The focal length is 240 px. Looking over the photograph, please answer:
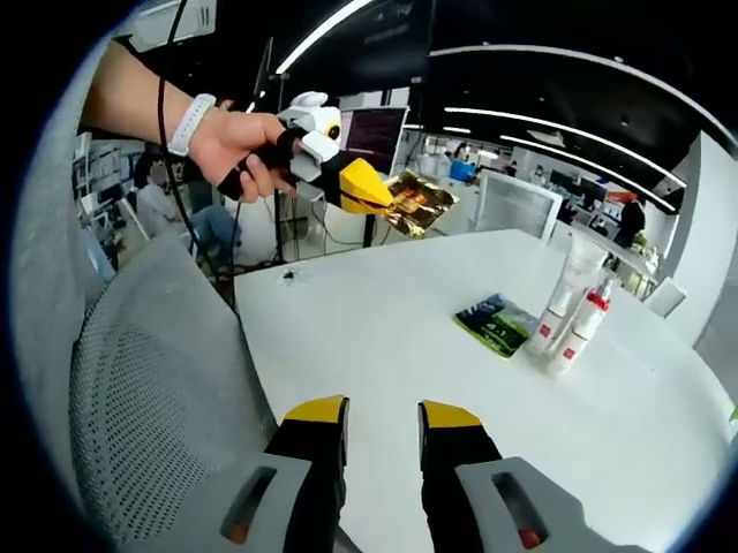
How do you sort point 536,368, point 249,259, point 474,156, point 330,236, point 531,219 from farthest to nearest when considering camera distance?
point 474,156
point 330,236
point 249,259
point 531,219
point 536,368

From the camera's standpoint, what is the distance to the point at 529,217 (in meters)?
1.029

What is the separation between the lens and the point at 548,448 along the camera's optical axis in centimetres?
18.0

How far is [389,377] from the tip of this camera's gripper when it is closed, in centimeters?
14.4

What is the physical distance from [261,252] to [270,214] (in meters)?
0.284

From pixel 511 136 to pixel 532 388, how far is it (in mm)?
6217

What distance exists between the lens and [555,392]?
0.820ft

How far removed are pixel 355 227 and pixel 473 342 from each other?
1834mm

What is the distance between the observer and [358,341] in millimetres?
308

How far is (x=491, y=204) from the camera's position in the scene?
1.138 m

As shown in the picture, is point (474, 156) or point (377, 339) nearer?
point (377, 339)

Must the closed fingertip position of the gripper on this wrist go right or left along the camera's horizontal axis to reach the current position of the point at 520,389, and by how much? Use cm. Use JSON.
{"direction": "right", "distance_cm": 16.2}

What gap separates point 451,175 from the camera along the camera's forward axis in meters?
2.686

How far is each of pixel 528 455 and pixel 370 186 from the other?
1.000 feet

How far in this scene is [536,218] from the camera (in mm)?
1007

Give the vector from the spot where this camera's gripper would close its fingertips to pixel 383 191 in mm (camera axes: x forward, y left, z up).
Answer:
(61, 12, 134)

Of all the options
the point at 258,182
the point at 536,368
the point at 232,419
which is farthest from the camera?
the point at 536,368

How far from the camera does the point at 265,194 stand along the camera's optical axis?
220 millimetres

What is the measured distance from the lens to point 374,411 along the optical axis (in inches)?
8.80

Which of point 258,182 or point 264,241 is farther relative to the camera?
point 264,241

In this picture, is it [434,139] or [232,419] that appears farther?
[434,139]

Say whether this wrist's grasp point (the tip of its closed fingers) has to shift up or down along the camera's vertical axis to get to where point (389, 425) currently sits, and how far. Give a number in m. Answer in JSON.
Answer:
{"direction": "down", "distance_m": 0.078}

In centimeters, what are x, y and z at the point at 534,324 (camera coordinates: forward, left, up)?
(37.2, -26.7, -6.4)

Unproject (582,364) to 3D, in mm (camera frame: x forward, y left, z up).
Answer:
(295, -334, -129)

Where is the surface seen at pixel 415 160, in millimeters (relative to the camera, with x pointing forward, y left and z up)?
(3168, -454, 1845)

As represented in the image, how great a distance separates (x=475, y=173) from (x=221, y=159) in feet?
9.764

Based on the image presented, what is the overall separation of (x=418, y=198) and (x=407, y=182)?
0.021m
